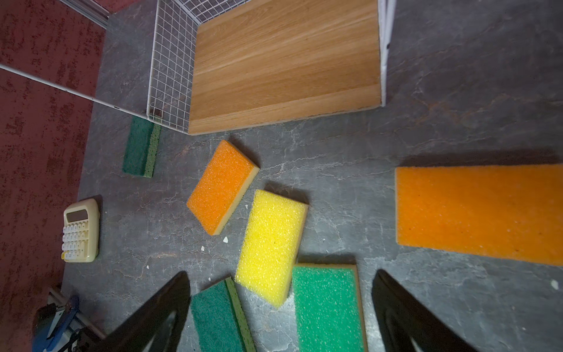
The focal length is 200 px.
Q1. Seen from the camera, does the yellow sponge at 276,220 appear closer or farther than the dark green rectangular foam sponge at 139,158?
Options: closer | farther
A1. closer

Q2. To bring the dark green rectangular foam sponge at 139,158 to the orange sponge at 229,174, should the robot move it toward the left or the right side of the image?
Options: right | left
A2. right

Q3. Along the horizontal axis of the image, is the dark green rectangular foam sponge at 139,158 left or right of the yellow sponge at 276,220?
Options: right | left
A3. left

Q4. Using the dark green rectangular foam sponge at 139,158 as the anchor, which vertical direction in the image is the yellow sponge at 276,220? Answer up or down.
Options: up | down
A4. down

